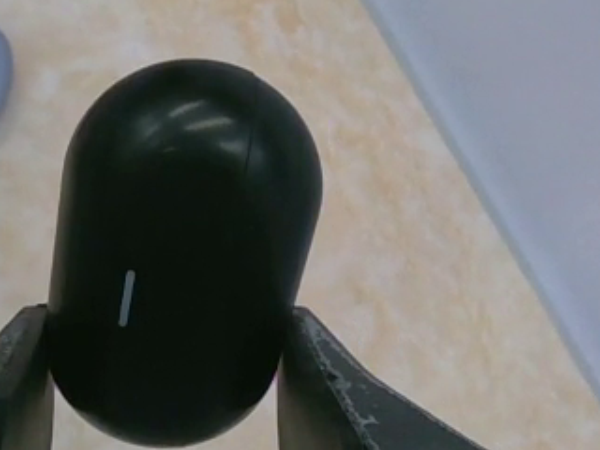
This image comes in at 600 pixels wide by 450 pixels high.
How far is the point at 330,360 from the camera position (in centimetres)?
11.7

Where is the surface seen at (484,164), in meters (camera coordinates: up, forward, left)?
(0.049, 0.669, -0.144)

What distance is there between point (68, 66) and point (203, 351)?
0.39 metres

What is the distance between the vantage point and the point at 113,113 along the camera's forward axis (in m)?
0.11

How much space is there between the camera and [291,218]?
0.388 ft

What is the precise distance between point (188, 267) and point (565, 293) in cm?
60.1

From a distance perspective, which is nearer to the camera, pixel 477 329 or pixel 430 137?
pixel 477 329

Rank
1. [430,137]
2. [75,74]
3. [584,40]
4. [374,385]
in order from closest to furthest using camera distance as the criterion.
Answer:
1. [374,385]
2. [75,74]
3. [584,40]
4. [430,137]

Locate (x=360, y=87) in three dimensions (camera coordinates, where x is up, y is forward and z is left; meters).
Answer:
(0.103, 0.618, -0.044)

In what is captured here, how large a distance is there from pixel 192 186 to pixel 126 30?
1.393ft

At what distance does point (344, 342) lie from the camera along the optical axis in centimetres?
52.9

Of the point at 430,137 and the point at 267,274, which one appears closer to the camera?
the point at 267,274

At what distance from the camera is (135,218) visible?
11.3 cm

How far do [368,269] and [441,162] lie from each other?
129 mm

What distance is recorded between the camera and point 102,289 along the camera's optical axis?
0.386ft

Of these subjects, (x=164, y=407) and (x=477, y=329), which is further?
(x=477, y=329)

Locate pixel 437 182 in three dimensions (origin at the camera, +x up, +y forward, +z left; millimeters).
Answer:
(32, 631, -102)

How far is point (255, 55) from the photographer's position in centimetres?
56.6

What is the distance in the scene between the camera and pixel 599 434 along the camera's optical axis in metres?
0.64

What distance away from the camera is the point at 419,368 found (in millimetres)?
558

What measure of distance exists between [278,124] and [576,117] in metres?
0.54

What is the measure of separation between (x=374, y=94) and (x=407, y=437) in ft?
1.80

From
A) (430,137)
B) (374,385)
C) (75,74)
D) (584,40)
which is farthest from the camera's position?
(430,137)
